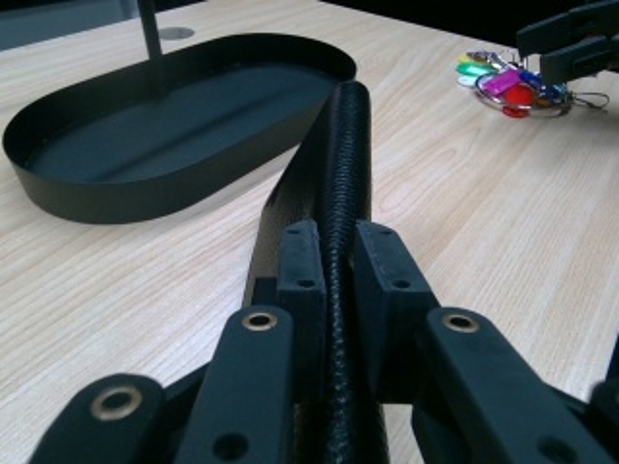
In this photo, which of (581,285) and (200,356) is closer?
(200,356)

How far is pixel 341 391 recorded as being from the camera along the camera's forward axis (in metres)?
0.083

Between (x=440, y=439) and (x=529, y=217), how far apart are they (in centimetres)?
24.6

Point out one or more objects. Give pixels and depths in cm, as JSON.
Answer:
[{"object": "black oval tray", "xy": [80, 200], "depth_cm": 23.7}, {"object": "rod", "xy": [151, 45], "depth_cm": 34.0}]

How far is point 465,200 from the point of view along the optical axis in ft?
0.944

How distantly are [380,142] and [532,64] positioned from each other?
0.784 ft

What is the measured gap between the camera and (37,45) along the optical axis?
0.463 m

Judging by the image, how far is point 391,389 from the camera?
0.265 ft

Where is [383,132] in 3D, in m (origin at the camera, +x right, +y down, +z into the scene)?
(0.062, -0.083, 0.352)

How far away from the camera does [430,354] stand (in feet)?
0.226

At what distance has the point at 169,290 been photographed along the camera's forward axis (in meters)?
0.217

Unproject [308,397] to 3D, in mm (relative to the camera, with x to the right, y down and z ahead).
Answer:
(0, 32, 81)

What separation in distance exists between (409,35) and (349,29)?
0.077m

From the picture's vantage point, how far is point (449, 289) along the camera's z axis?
22.8 centimetres

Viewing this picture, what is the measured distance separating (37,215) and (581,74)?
39.1cm

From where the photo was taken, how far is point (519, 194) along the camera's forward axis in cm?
29.6

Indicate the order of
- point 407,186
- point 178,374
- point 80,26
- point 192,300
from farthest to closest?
1. point 80,26
2. point 407,186
3. point 192,300
4. point 178,374

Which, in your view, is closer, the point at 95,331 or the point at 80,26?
the point at 95,331
